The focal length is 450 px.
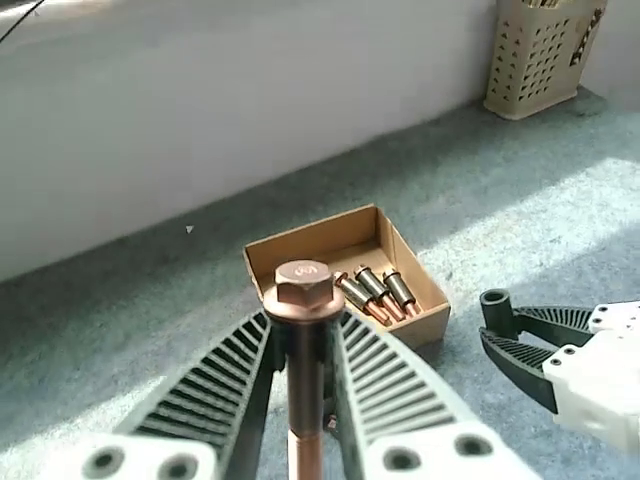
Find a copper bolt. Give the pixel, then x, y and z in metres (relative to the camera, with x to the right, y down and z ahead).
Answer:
[301, 289], at (-0.005, 0.012, 0.110)

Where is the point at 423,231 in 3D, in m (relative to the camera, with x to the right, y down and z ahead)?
(0.124, -0.010, 0.539)

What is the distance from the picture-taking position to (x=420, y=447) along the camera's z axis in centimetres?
7.4

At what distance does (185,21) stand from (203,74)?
57 mm

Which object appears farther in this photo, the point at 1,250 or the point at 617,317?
the point at 1,250

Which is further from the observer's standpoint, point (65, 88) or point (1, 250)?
point (1, 250)

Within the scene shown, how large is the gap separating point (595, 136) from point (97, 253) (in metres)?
0.691

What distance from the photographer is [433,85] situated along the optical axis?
0.670 m

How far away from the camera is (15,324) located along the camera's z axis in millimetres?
485

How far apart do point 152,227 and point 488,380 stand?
0.429 metres

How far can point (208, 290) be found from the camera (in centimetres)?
49.9

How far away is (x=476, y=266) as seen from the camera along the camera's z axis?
49.6 cm

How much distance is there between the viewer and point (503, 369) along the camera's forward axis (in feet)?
0.844

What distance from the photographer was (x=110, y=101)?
466 millimetres

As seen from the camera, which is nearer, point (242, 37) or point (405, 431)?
point (405, 431)

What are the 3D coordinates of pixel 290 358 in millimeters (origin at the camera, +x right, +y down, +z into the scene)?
(-8, 31, 118)

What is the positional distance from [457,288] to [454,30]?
37.3 centimetres

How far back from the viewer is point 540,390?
23.0 cm
